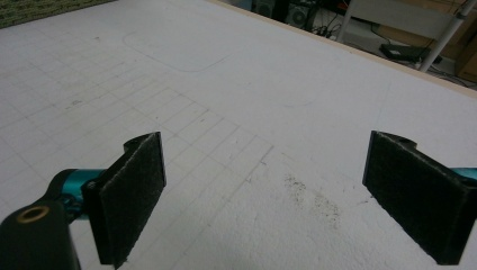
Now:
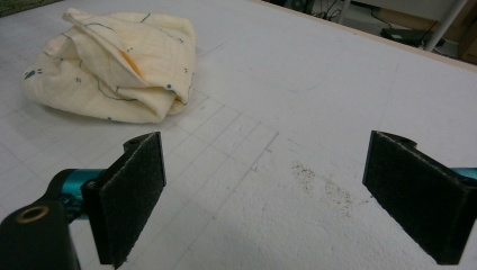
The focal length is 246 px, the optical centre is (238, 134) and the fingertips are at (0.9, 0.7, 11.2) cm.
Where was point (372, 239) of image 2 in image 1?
[357, 250]
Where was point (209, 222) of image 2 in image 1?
[204, 229]
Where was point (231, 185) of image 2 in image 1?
[226, 194]
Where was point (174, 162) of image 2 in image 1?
[174, 171]
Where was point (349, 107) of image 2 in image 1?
[341, 123]
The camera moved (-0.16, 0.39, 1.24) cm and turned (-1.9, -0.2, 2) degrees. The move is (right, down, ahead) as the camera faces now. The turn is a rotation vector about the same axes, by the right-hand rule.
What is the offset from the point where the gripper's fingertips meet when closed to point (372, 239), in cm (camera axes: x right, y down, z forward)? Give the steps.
Same point in image 1: (357, 250)
Lens distortion: small
Corrected for the turn = (357, 250) rotated by (1.9, 0.2, -2) degrees = (360, 236)
Parallax in x = 360 - 372 = -12 px
Pixels from centre = 360 - 238 = 122 px
Depth = (focal length * move right - pixels from centre * move ahead) / parallax = (246 * (-0.16) - 122 * 1.24) / (-12) = (-39.36 - 151.28) / (-12) = -190.64 / (-12) = 15.9 cm
Right of the camera ≈ 8.9 cm
Down from the camera ≈ 6.8 cm
Offset = (right, down, depth) - fingertips = (8.9, 6.8, 15.9) - (0.9, 0.7, 11.2) = (8.0, 6.1, 4.7) cm
Between the fingers? no
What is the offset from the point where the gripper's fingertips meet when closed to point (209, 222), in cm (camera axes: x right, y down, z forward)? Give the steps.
Same point in image 1: (204, 229)
Lens distortion: small
Corrected for the turn = (204, 229) rotated by (1.9, 0.2, -2) degrees = (208, 221)
Parallax in x = 208 - 209 = -1 px, too small to triangulate
Depth by eye ≈ 15.6 cm
Right of the camera = (x - centre x) * depth / focal length = (209 - 238) * 15.6 / 246 = -1.8 cm
Down from the camera = (y - centre y) * depth / focal length = (222 - 134) * 15.6 / 246 = 5.6 cm
Offset = (right, down, depth) - fingertips = (-1.8, 5.6, 15.6) - (0.9, 0.7, 11.2) = (-2.7, 4.9, 4.4) cm
Between the fingers? no
